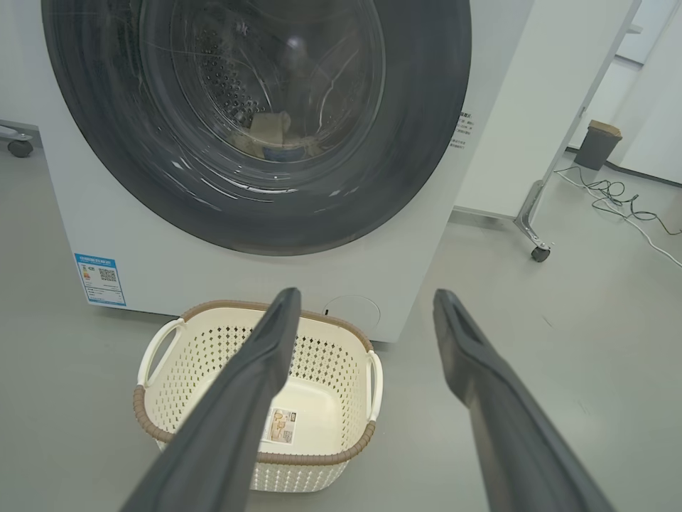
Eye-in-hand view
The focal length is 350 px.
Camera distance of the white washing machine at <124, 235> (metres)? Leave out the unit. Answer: 0.556
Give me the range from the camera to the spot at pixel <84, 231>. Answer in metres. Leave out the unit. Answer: 0.554
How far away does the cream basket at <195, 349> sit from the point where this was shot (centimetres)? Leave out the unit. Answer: 54.2
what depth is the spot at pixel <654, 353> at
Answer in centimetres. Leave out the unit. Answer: 87.3
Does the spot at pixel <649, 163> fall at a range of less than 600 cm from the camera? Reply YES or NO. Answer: YES
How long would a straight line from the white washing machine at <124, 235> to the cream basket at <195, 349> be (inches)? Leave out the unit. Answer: 8.2
